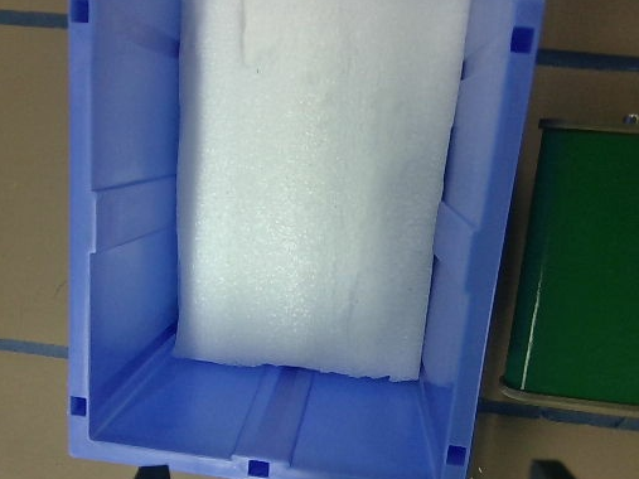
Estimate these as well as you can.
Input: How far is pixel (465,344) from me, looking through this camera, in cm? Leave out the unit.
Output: 27
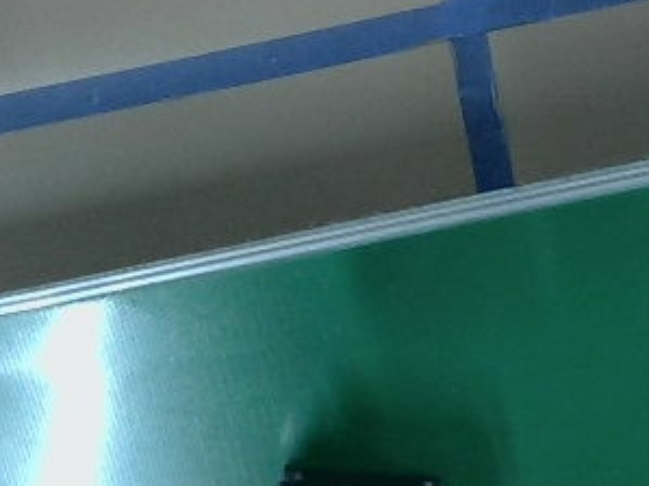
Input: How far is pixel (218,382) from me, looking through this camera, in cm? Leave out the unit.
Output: 21
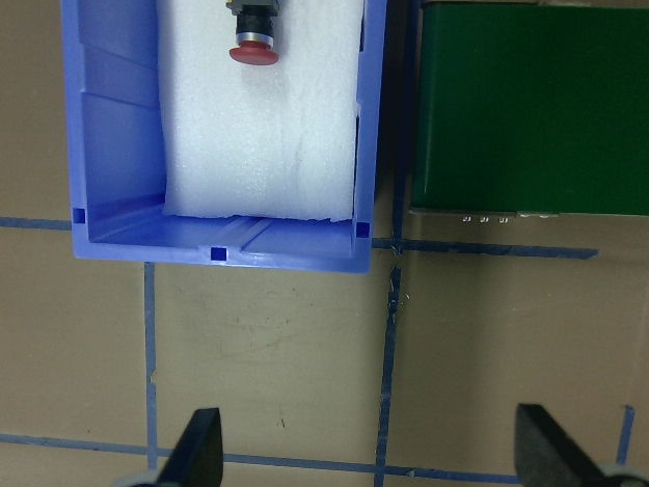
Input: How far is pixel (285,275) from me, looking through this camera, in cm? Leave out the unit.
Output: 46
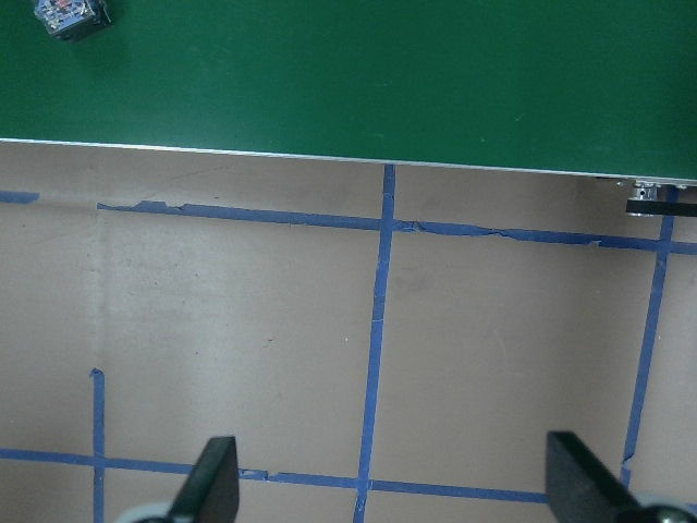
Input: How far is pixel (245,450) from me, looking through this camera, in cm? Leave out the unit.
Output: 48
